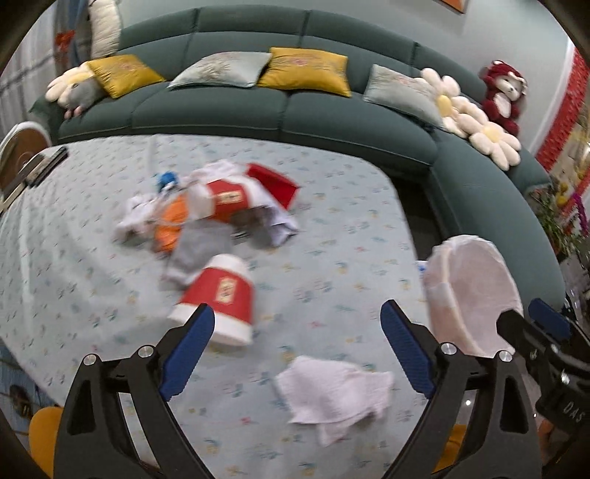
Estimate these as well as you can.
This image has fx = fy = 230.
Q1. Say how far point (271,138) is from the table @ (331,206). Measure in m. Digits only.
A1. 0.602

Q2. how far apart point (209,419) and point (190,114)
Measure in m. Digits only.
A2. 0.957

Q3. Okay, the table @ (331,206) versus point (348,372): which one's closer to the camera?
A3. point (348,372)

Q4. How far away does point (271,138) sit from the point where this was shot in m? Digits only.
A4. 0.836

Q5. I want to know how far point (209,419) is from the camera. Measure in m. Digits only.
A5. 0.160

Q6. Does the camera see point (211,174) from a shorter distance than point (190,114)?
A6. Yes.

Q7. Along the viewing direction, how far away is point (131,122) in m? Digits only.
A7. 0.727

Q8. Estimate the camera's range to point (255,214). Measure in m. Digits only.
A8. 0.327

